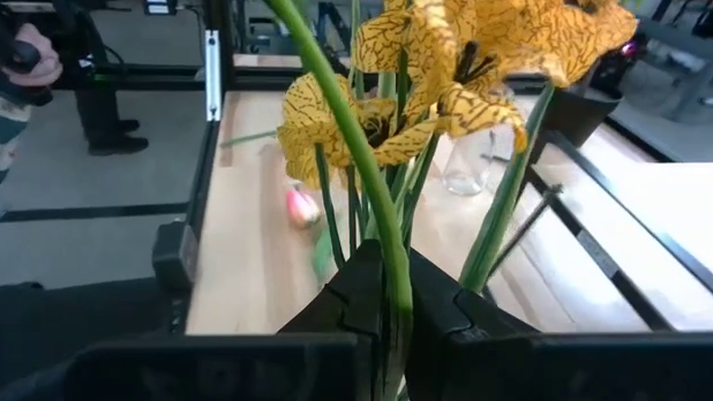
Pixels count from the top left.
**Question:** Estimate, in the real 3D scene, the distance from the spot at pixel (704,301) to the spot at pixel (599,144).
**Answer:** That's roughly 21.3 inches.

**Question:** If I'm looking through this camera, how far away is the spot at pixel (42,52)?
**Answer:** It's about 18.6 inches away.

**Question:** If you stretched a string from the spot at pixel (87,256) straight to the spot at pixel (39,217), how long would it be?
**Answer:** Around 13.1 inches.

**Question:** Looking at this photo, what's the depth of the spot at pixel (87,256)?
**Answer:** 54.1 inches or so.

